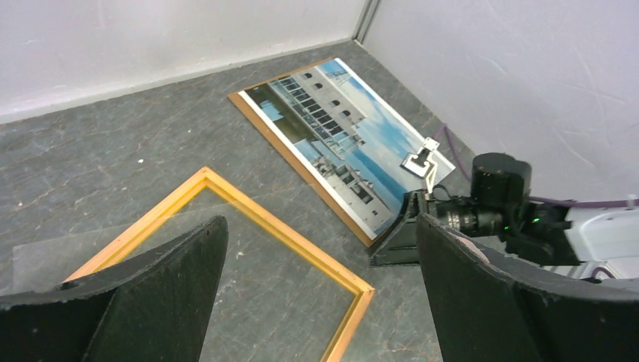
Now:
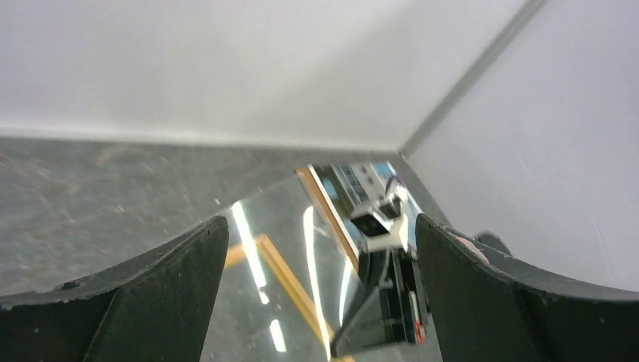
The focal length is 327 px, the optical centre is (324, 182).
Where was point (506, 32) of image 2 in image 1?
out of view
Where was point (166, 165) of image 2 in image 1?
[65, 137]
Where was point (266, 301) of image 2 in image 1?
hidden
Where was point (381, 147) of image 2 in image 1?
[329, 39]
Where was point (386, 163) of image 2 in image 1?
[335, 60]
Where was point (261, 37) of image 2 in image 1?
out of view
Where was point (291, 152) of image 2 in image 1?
[218, 76]
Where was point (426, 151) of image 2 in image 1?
[381, 29]
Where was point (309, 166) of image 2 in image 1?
[243, 86]
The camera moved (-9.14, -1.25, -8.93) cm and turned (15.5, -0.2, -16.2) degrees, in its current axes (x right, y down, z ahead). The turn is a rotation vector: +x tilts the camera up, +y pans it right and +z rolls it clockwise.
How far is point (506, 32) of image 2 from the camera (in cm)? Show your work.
In image 1: out of view, so can't triangulate
Depth ≈ 82.4 cm
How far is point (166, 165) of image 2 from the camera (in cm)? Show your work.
In image 1: (65, 137)
Lens distortion: small
Corrected for the turn = (65, 137) rotated by (-15.5, 0.2, 16.2) degrees = (84, 156)
Parallax in x = 84 − 166 = -82 px
Pixels from centre = 84 − 324 = -240 px
Depth = (focal length × move right − pixels from centre × move ahead) / parallax = (327 × (-9.14) − (-240) × (-8.93)) / (-82) = (-2988.78 − 2143.2) / (-82) = -5131.98 / (-82) = 62.6 cm
